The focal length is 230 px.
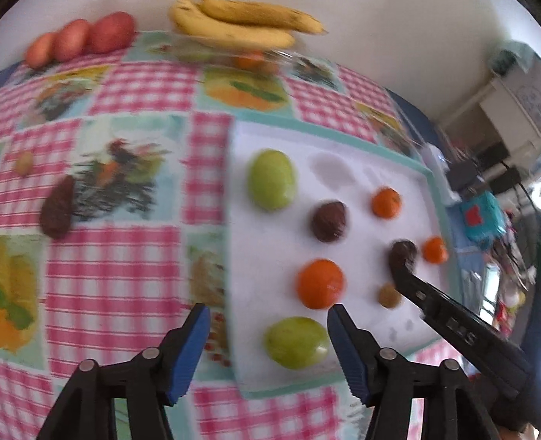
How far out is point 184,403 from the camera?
122 millimetres

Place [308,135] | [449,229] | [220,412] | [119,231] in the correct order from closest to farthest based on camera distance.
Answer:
[220,412]
[119,231]
[308,135]
[449,229]

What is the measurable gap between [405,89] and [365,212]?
1.474ft

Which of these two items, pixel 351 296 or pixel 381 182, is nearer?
pixel 351 296

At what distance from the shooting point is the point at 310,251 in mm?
199

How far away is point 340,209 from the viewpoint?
194 millimetres

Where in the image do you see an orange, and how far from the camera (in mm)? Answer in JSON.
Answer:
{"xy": [319, 284], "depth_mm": 158}

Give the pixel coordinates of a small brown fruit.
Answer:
[24,163]

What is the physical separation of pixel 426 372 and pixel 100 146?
0.917ft

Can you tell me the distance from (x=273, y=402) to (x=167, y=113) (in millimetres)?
282

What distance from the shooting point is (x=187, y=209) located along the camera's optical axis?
0.181 metres

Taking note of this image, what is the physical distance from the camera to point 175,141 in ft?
0.657

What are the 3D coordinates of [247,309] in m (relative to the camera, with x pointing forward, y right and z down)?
(0.164, -0.017, 0.066)

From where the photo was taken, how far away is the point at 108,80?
20.1cm

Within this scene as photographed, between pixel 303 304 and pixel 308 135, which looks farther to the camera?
pixel 308 135

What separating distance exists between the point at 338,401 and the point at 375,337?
0.240ft

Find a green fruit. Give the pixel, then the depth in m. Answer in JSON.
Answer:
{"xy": [296, 342], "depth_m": 0.135}

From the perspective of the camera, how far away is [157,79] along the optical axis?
0.222 metres

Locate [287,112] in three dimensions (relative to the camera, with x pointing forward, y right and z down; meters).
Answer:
(0.257, 0.020, -0.128)

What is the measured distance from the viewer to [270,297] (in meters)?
0.174
